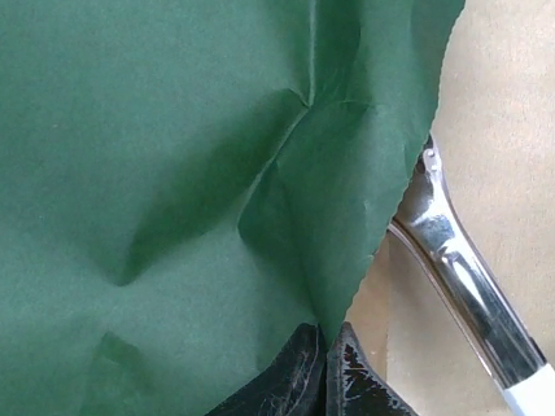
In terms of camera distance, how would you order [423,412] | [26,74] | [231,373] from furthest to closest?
[423,412], [26,74], [231,373]

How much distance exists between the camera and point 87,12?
0.837ft

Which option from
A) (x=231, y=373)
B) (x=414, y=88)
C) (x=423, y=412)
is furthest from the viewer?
(x=423, y=412)

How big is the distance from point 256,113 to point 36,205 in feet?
0.32

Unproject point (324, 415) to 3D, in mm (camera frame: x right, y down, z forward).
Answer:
(8, 34, 90)

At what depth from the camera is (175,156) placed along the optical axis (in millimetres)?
247

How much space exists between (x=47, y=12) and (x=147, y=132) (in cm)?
6.5

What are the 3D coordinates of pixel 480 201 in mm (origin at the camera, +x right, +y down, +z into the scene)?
(109, -4, 289)

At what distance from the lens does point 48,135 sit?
24.9 centimetres

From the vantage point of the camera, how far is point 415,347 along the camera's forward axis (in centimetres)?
27.5

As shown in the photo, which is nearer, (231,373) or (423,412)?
(231,373)

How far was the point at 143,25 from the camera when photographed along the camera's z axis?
0.840 feet

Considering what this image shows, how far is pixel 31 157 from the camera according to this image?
0.25 m

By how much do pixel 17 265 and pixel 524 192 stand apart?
248 millimetres

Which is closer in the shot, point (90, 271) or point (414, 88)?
point (414, 88)

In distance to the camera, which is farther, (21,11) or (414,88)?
(21,11)

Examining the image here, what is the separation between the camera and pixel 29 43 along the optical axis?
0.25 metres

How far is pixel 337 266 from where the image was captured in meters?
0.13

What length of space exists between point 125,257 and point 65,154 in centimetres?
4.9

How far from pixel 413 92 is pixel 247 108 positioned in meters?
0.12

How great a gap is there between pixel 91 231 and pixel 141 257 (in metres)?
0.02

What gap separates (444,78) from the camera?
0.29 meters

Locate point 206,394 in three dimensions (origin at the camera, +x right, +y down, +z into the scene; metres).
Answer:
(-0.028, 0.076, 0.228)
